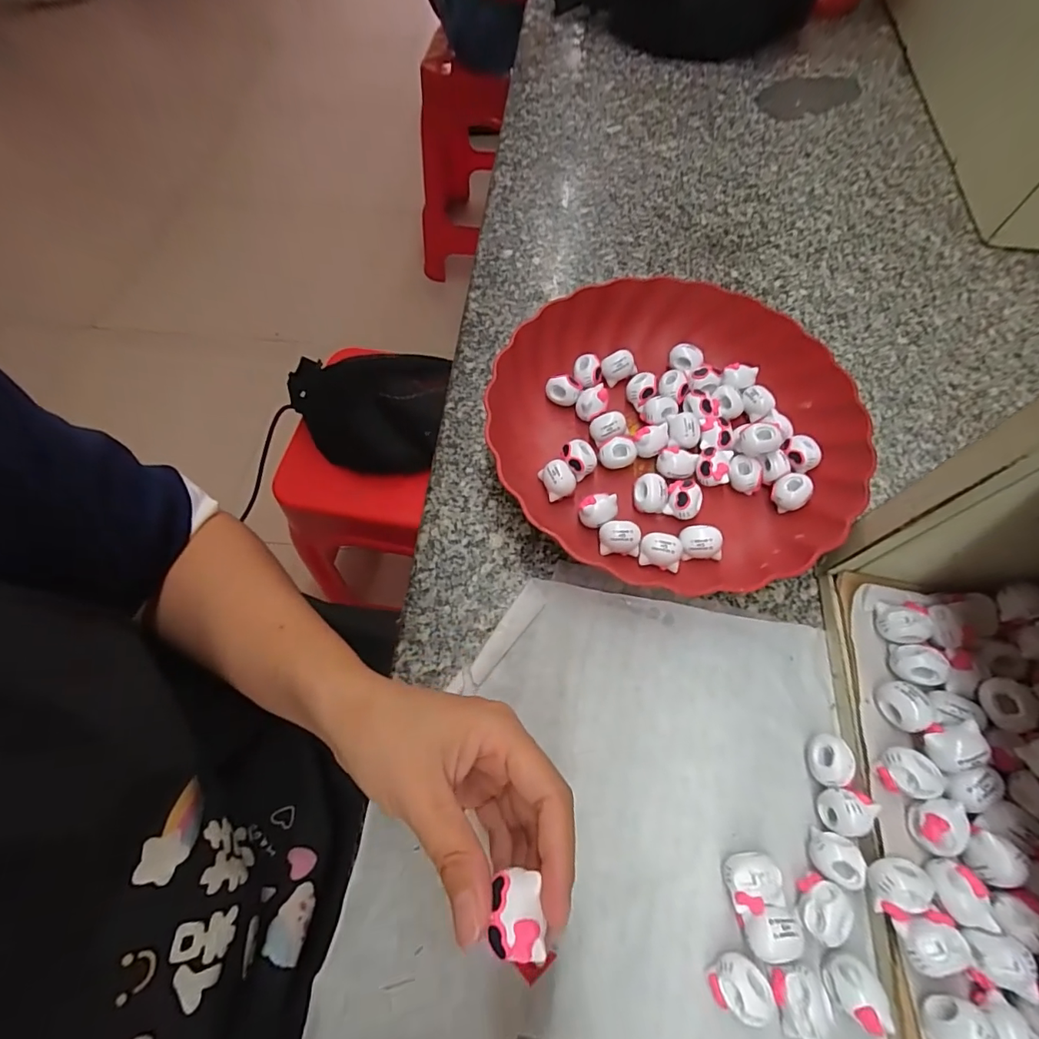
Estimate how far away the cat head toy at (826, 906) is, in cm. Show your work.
Edge pixels: (826, 879), (827, 948)
Actual size: about 3.3 cm
Apparent size = sqrt((827 - 826)^2 + (948 - 879)^2) = 69 px
Focal length: about 490 px
Distance = focal length * actual size / apparent size = 490 * 3.3 / 69 = 23.4 cm
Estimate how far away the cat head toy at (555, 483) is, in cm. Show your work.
Edge pixels: (550, 461), (566, 497)
Actual size: about 2.7 cm
Apparent size = sqrt((566 - 550)^2 + (497 - 461)^2) = 39 px
Distance = focal length * actual size / apparent size = 490 * 2.7 / 39 = 33.9 cm
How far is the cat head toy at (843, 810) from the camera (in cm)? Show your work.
Edge pixels: (816, 811), (878, 811)
Actual size: about 3.2 cm
Apparent size = 878 - 816 = 62 px
Distance = focal length * actual size / apparent size = 490 * 3.2 / 62 = 25.3 cm
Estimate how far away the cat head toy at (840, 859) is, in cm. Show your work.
Edge pixels: (807, 840), (866, 876)
Actual size: about 3.4 cm
Apparent size = sqrt((866 - 807)^2 + (876 - 840)^2) = 69 px
Distance = focal length * actual size / apparent size = 490 * 3.4 / 69 = 24.1 cm
